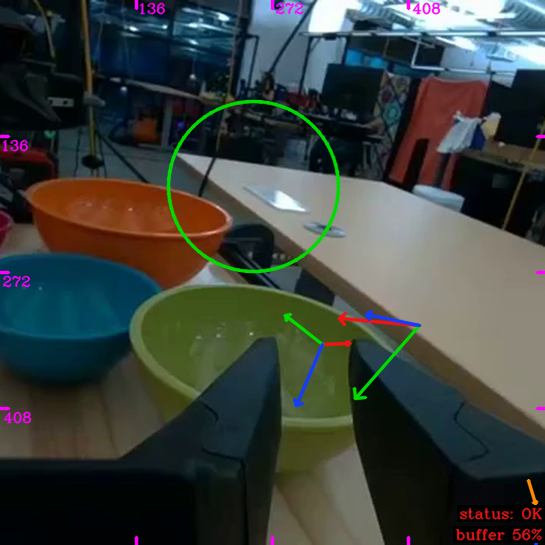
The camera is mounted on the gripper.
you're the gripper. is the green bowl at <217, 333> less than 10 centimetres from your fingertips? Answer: Nope.
